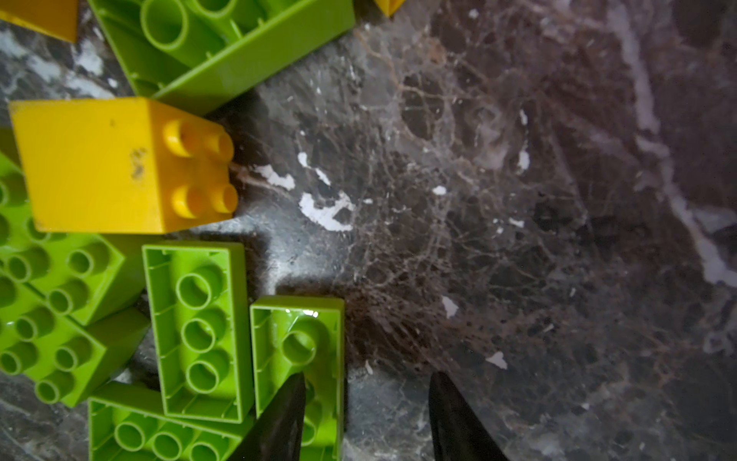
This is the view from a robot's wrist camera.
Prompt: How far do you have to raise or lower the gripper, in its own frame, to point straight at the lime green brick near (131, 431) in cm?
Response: 3.1 down

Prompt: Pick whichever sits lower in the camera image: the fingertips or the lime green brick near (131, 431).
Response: the lime green brick near (131, 431)

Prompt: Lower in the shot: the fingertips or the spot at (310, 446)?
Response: the spot at (310, 446)

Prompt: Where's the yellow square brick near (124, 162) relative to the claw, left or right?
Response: left

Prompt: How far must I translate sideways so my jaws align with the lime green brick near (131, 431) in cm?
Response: 10.1 left

